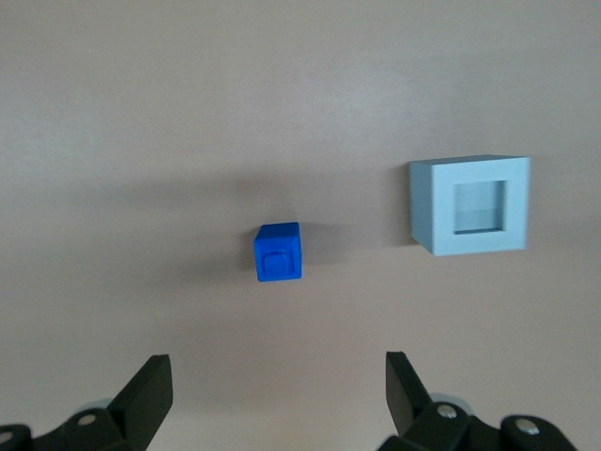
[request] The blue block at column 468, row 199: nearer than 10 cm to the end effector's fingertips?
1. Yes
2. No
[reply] 2. No
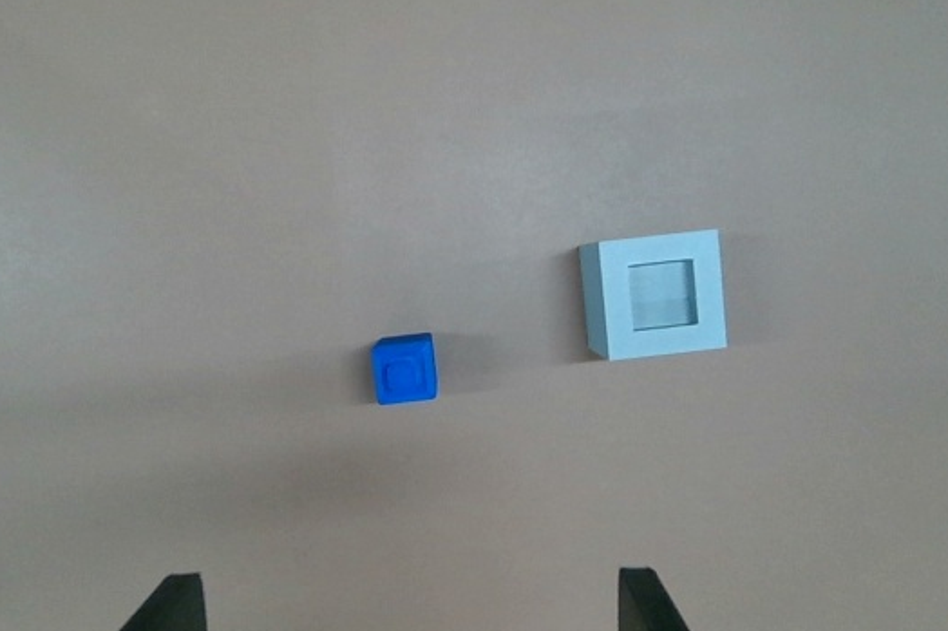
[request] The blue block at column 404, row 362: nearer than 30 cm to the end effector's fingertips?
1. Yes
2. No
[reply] 2. No
